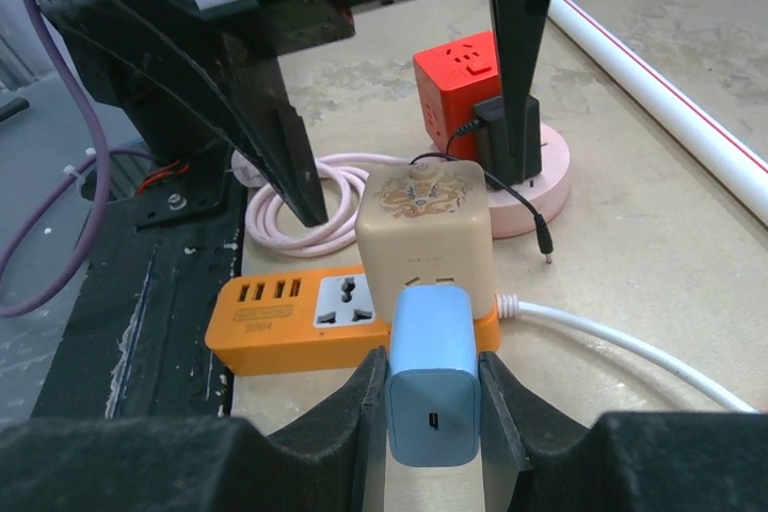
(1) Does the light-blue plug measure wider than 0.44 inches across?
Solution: yes
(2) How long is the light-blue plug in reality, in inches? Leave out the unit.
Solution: 2.2
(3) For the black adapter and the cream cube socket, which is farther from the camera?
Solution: black adapter
